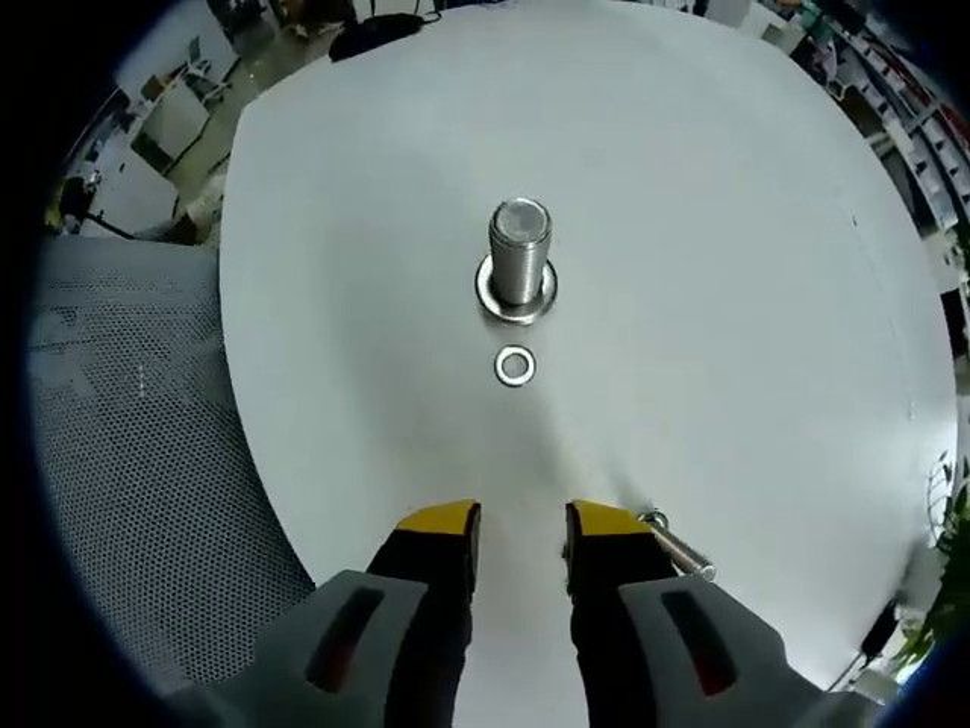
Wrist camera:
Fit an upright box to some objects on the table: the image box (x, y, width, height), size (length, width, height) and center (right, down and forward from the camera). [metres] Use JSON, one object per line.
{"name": "silver metal bolt", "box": [490, 197, 62, 109], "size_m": [0.023, 0.018, 0.068], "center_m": [0.012, -0.035, 0.122]}

